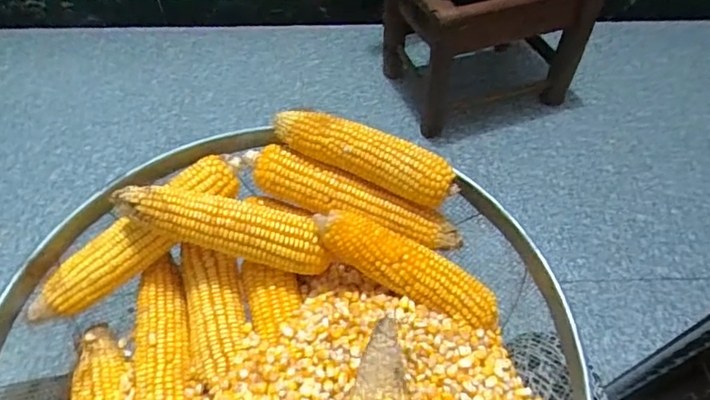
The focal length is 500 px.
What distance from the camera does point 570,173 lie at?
41.77 inches

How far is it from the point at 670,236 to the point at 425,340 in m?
0.746

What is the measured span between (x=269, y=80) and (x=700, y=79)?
3.340ft

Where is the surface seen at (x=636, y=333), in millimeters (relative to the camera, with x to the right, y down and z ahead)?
(480, 227, 858)

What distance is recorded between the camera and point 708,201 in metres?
1.011

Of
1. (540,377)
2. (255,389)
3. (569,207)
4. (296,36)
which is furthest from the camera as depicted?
(296,36)

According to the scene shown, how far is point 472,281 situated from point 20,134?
1077mm

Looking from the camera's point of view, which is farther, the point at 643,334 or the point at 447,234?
the point at 643,334

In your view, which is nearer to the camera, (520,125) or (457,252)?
(457,252)

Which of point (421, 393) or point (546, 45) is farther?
point (546, 45)

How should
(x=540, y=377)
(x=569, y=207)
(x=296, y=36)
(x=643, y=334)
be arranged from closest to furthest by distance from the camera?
(x=540, y=377) → (x=643, y=334) → (x=569, y=207) → (x=296, y=36)

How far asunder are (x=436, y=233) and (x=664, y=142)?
82.7 centimetres

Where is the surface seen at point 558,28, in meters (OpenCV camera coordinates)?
(0.412, -0.347, 1.019)

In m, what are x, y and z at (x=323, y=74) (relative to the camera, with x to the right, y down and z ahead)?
(-0.077, -0.306, 1.232)

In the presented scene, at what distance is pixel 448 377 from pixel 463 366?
0.017 meters

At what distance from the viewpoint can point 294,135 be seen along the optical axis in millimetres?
524

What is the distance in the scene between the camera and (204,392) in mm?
450

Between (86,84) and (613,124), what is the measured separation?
1229 millimetres

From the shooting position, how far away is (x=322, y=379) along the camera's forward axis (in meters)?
0.428

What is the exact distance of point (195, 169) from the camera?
1.704ft

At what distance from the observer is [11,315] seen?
449mm

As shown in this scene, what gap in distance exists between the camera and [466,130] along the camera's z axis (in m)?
1.117

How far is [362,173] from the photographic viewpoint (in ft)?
1.690
